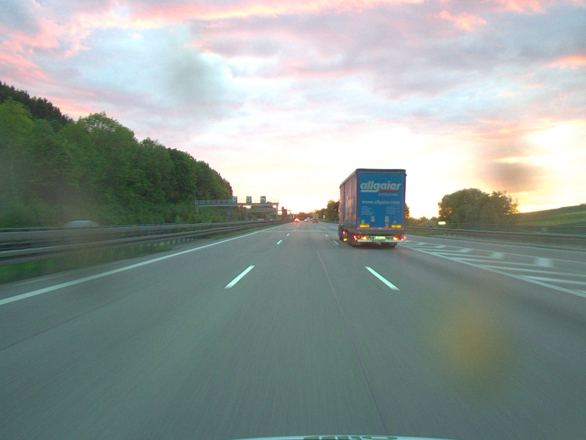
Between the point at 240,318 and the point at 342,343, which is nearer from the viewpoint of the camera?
the point at 342,343

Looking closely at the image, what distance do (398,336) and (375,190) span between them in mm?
22290

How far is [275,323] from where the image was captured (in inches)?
342

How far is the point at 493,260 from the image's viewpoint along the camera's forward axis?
70.6 feet

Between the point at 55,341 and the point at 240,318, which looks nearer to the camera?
the point at 55,341

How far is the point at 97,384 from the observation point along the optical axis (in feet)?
18.2

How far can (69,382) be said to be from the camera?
5.62m

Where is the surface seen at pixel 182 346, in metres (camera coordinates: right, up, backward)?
(-1.32, -1.44, -7.16)

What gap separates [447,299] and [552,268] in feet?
28.4

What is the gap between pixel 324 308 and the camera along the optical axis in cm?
1004

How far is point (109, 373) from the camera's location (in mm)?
5964

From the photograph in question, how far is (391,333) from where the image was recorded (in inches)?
309

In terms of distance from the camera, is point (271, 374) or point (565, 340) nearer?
point (271, 374)

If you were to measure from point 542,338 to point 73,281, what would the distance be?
427 inches

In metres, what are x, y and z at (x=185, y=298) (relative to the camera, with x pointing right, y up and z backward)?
(-2.03, -1.42, -11.29)

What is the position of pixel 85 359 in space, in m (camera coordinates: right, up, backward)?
(-2.22, -1.43, -6.45)

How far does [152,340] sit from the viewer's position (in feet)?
24.6

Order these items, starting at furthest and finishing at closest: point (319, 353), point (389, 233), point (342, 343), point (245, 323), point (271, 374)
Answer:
point (389, 233)
point (245, 323)
point (342, 343)
point (319, 353)
point (271, 374)

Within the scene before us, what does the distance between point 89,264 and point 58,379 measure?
15.3 metres

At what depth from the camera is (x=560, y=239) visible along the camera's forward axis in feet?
113

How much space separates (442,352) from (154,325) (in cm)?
404

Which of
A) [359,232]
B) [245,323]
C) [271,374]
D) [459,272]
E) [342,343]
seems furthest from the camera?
[359,232]

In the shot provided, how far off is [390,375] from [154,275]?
11.1 metres
